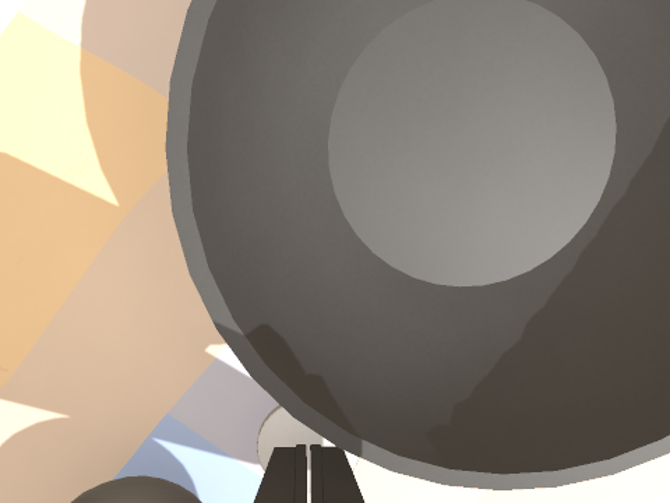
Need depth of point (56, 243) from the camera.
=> 0.123 m
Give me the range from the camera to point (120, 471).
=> 0.136 m
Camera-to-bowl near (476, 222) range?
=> 0.124 m
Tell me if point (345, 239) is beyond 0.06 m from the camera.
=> Yes
